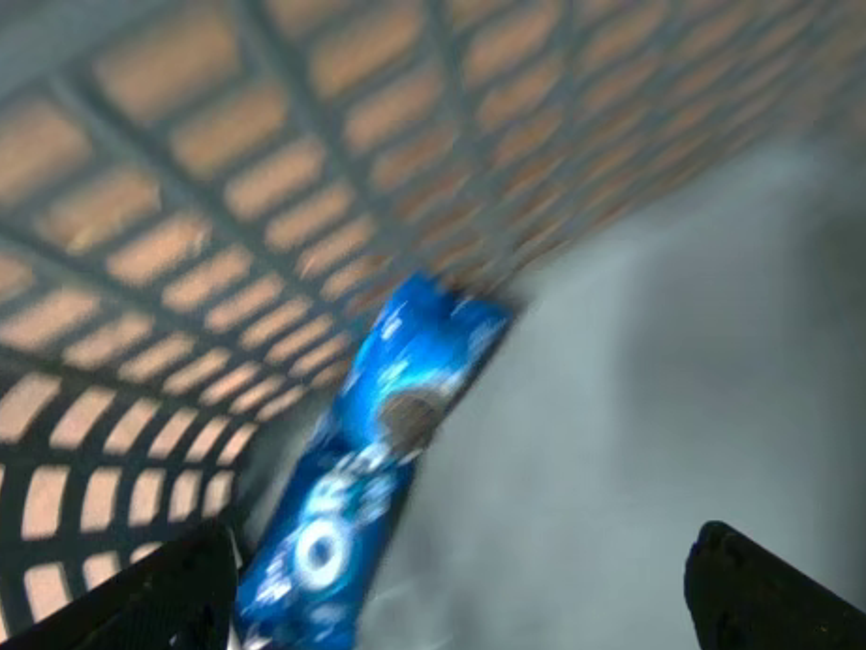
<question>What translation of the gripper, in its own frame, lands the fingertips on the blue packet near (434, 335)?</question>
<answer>9 millimeters to the left, 43 millimeters down, 167 millimeters forward.</answer>
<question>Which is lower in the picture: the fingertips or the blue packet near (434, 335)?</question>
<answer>The fingertips.</answer>
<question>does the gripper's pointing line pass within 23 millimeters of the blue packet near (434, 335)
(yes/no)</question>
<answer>No.</answer>
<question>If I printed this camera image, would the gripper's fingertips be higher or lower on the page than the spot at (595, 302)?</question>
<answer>Lower.</answer>
